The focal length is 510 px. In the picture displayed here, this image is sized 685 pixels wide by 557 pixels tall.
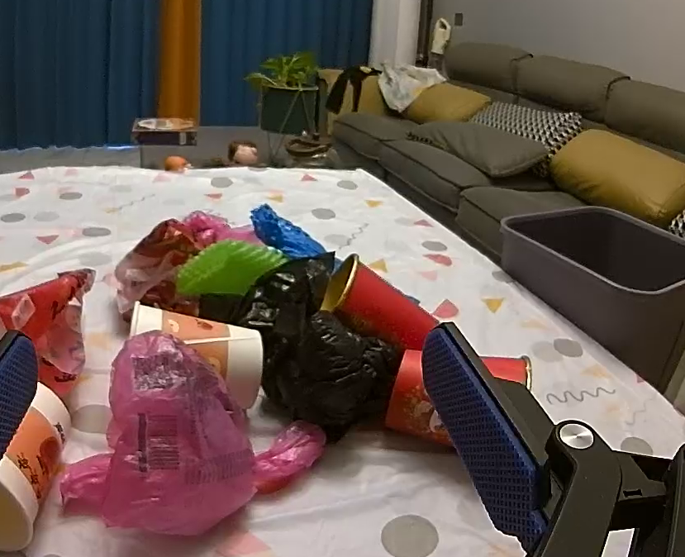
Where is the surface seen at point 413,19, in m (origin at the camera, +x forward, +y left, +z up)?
(3.189, -0.571, 1.769)

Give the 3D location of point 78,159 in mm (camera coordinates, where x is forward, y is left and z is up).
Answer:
(2689, 1585, 698)

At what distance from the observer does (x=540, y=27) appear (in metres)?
2.441

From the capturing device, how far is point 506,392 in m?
0.094

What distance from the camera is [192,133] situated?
1841mm

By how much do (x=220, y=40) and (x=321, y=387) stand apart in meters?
3.248

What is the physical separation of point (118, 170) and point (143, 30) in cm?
265.0

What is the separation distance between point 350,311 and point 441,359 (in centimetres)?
21.8

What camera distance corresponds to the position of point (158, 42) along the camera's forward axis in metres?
2.836

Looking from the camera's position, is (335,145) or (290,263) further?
(335,145)

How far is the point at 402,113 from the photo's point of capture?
2.764m

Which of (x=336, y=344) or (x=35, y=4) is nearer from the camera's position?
(x=336, y=344)

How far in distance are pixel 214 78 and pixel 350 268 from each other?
124.95 inches

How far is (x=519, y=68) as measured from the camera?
2442 millimetres

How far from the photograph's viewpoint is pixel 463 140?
2132 mm

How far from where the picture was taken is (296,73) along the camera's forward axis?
156.3cm

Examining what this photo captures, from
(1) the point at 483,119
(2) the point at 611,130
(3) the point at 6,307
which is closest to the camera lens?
(3) the point at 6,307

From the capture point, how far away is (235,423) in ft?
0.868

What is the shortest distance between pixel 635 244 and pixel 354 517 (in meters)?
0.549

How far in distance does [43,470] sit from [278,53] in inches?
134.90

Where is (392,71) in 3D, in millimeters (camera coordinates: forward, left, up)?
(2871, -337, 1228)

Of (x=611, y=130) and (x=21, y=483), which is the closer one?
(x=21, y=483)

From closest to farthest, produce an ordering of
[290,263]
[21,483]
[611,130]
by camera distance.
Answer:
[21,483]
[290,263]
[611,130]
